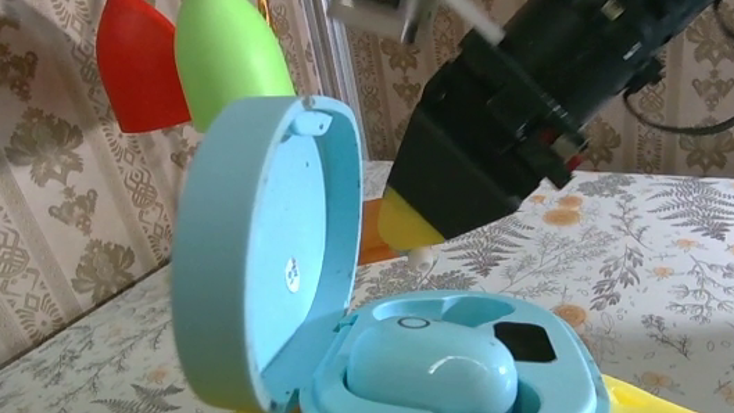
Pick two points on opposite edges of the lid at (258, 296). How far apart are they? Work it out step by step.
Physical span ≈ 3.6 cm
Edges: (244, 409), (285, 97)
Span in pixels = √((285 - 244)² + (409 - 97)²) = 315 px
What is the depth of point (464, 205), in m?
0.224
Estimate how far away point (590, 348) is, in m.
0.403
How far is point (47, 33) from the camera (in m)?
0.492
